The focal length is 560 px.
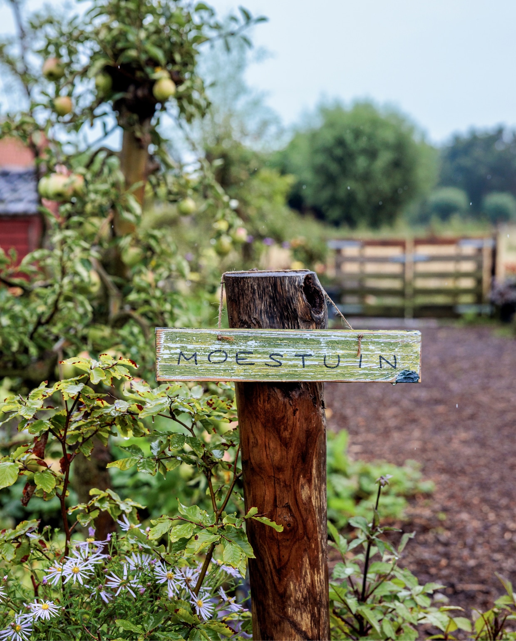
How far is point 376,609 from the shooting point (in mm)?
1264

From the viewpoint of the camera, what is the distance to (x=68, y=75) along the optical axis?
1779 mm

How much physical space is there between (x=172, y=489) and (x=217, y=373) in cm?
146

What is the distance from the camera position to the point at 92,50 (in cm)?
173

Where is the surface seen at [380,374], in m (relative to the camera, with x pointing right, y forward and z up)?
(0.21, 0.99, -0.09)

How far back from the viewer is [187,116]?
180 cm

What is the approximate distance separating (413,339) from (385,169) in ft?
54.7

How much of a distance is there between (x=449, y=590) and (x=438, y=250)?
28.1 ft

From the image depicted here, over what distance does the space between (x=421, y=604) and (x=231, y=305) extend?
0.79 meters

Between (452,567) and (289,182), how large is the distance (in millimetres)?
9482

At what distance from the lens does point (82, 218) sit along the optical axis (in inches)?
62.0

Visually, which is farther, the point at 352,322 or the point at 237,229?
the point at 352,322

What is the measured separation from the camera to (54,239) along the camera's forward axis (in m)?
1.48

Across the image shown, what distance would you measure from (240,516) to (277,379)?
27 centimetres

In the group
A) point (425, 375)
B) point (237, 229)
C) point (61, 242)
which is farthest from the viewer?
point (425, 375)

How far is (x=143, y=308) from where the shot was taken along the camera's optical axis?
63.9 inches

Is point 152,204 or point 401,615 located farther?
point 152,204

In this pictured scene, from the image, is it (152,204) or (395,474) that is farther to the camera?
(152,204)

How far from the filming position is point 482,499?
116 inches

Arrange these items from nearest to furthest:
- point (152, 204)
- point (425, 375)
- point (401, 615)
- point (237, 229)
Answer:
point (401, 615) < point (237, 229) < point (425, 375) < point (152, 204)

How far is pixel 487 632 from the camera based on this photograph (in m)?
1.30

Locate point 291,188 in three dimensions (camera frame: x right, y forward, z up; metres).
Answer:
(0.95, 15.76, 3.68)

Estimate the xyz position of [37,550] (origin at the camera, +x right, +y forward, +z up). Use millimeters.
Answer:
(-413, 1058, -430)
